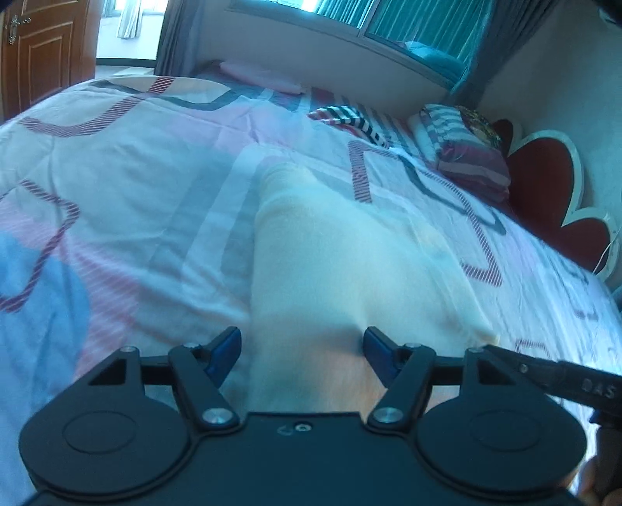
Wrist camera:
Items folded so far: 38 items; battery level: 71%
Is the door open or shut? The door is open.
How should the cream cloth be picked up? Gently pinch it by an edge.
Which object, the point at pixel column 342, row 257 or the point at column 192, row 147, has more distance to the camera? The point at column 192, row 147.
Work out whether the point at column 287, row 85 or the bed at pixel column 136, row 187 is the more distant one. The point at column 287, row 85.
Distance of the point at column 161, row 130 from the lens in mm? 278 mm.
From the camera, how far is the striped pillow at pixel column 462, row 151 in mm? 1251 mm.
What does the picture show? A black gripper is held over a cream cloth lying on a bed with a patterned cover, with pillows, a window and a wooden door in the background.
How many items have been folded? 38 items have been folded so far.
